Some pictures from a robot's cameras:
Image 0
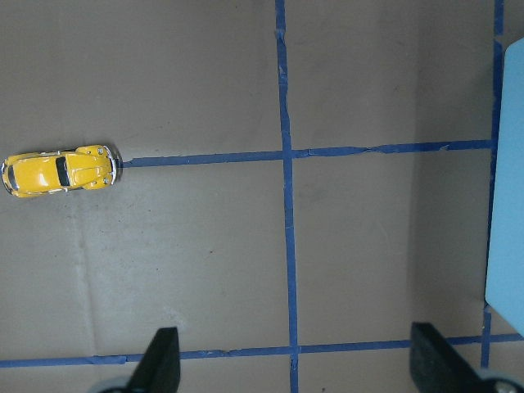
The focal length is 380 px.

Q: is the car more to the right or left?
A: left
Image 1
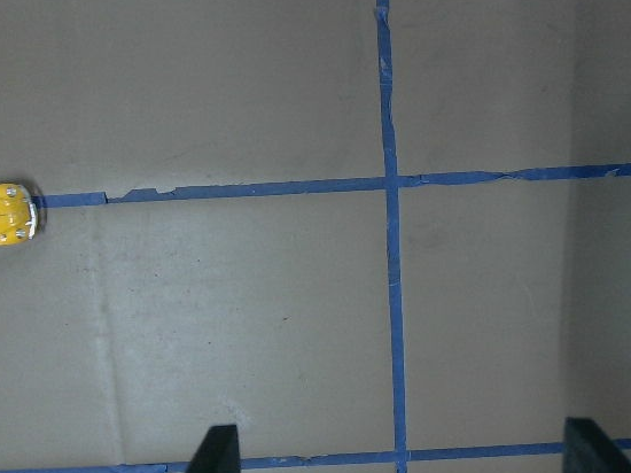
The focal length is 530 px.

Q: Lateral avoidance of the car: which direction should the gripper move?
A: right
